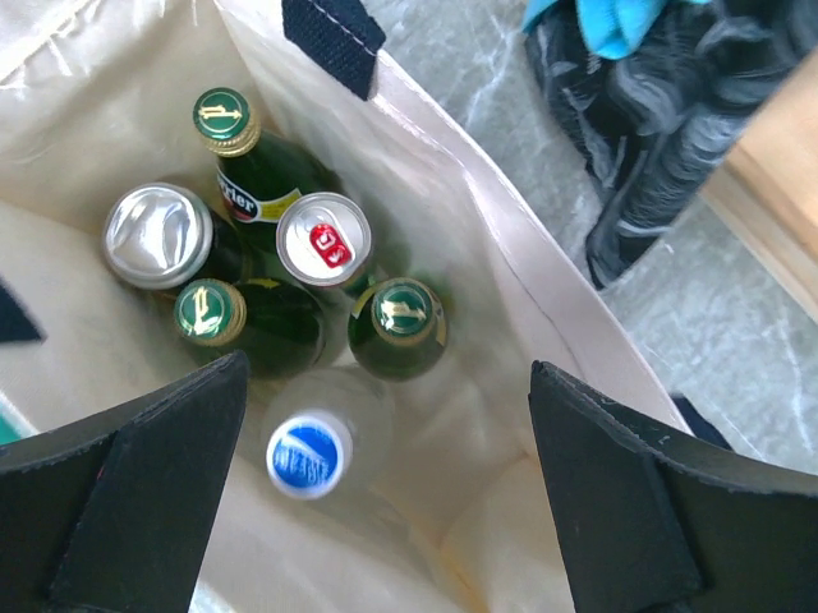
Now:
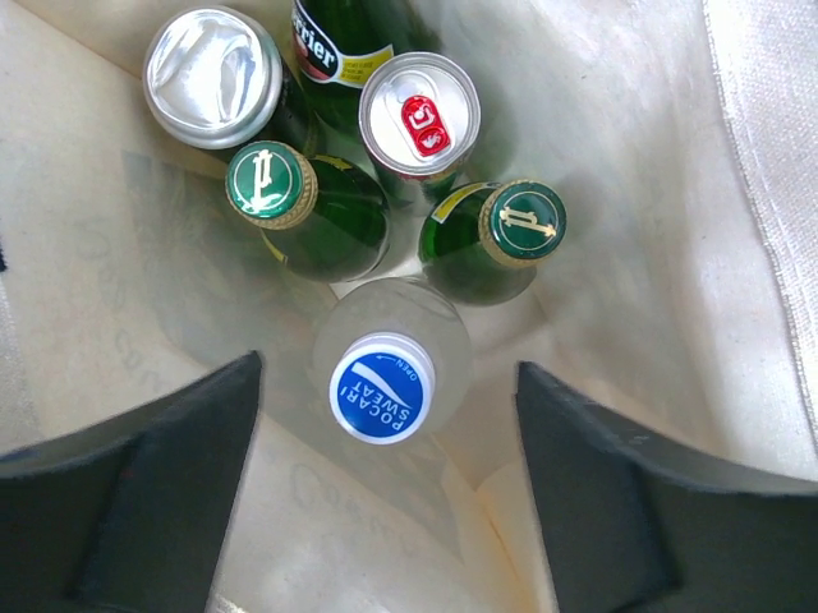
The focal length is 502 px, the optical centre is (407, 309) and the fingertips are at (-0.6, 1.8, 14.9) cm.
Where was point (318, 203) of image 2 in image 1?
[249, 319]
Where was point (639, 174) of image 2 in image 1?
[481, 267]
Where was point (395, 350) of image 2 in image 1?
[312, 421]
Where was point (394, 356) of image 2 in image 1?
[311, 426]
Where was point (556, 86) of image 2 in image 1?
[417, 211]
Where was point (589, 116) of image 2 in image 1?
[443, 230]
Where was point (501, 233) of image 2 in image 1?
[386, 321]
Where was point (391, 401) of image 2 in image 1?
[314, 462]
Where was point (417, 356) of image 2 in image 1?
[331, 425]
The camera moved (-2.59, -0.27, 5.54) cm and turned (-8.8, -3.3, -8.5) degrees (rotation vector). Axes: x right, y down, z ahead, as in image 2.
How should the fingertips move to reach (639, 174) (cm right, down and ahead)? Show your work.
Same point in image 1: (481, 267)
Lens distortion: small
Without the rotation = (481, 267) rotated by (8.8, 3.3, 8.5) degrees = (524, 201)
Shift in x = 524 - 639 = -115 px
Pixels from centre = 524 - 407 = 117 px
Depth = (focal length * move right - pixels from centre * move ahead) / shift = (502 * (-2.59) - 117 * 5.54) / (-115) = (-1300.18 - 648.18) / (-115) = -1948.36 / (-115) = 16.9 cm
Right of the camera = (x - centre x) * depth / focal length = (639 - 407) * 16.9 / 502 = 7.8 cm
Down from the camera = (y - centre y) * depth / focal length = (174 - 309) * 16.9 / 502 = -4.5 cm
Offset = (right, down, depth) - fingertips = (7.8, -4.5, 16.9) - (-0.6, 1.8, 14.9) = (8.4, -6.3, 2.0) cm
Between the fingers? no
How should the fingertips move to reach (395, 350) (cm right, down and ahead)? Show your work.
Same point in image 1: (312, 421)
Lens distortion: small
Without the rotation = (312, 421) rotated by (8.8, 3.3, 8.5) degrees = (334, 329)
Shift in x = 334 - 395 = -61 px
Pixels from centre = 334 - 407 = -73 px
Depth = (focal length * move right - pixels from centre * move ahead) / shift = (502 * (-2.59) - (-73) * 5.54) / (-61) = (-1300.18 - (-404.42)) / (-61) = -895.76 / (-61) = 14.7 cm
Right of the camera = (x - centre x) * depth / focal length = (395 - 407) * 14.7 / 502 = -0.4 cm
Down from the camera = (y - centre y) * depth / focal length = (350 - 309) * 14.7 / 502 = 1.2 cm
Offset = (right, down, depth) - fingertips = (-0.4, 1.2, 14.7) - (-0.6, 1.8, 14.9) = (0.2, -0.6, -0.2) cm
Between the fingers? yes
